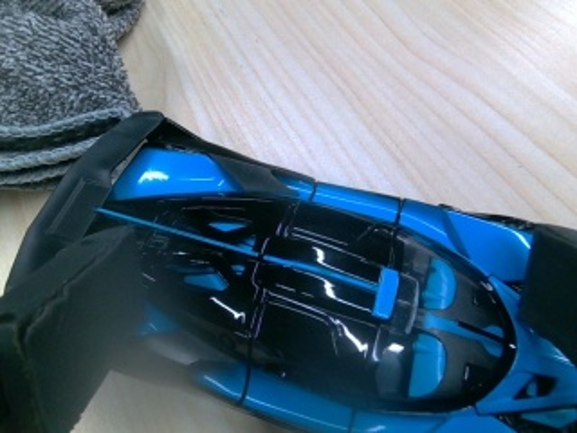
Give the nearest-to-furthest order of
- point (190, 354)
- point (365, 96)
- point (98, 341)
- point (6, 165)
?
point (98, 341) → point (190, 354) → point (6, 165) → point (365, 96)

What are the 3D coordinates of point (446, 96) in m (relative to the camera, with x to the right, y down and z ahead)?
(0.064, -0.048, 0.156)

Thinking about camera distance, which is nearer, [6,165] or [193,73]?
[6,165]

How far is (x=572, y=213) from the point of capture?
12.8 centimetres

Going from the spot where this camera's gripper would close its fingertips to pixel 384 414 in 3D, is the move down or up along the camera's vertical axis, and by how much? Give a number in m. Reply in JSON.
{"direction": "down", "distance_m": 0.036}

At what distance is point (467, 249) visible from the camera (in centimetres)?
10.1

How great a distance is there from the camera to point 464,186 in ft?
0.445

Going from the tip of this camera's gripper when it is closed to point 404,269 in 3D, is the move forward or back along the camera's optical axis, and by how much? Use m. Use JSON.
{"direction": "back", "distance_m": 0.020}

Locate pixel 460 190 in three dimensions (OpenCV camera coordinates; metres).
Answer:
(0.060, -0.009, 0.135)

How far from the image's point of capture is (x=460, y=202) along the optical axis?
0.435 ft

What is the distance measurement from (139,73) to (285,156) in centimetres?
8.2

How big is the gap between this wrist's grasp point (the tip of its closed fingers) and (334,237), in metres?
0.017

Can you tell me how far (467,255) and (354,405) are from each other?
0.047 m

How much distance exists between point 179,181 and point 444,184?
0.089m

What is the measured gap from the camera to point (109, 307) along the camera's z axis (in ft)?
0.227

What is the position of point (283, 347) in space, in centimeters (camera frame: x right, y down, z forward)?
(-0.1, 2.9, 8.7)

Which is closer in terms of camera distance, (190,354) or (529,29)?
(190,354)

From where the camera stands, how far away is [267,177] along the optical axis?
0.111 m

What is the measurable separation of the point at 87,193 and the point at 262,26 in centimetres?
12.2

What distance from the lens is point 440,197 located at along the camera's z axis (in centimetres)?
13.4

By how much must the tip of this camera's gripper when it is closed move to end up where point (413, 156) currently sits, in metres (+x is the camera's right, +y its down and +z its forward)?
(0.035, -0.029, 0.031)

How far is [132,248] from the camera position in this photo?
0.078 meters

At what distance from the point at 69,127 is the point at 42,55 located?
0.097ft

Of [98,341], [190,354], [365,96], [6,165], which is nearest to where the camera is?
[98,341]

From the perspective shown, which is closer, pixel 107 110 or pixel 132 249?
pixel 132 249

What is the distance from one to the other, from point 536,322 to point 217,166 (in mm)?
88

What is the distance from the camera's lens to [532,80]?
6.18 inches
